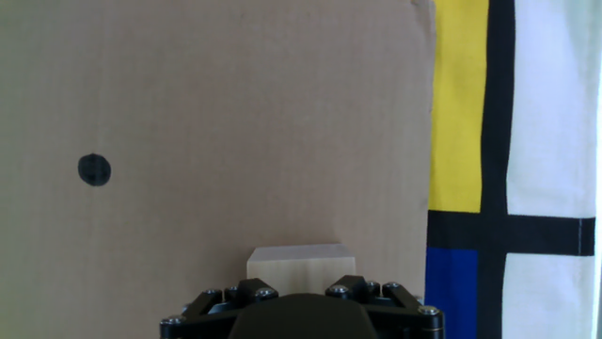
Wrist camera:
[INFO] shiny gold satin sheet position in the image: not in this picture
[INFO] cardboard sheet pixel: [236, 123]
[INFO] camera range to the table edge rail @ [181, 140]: table edge rail not found
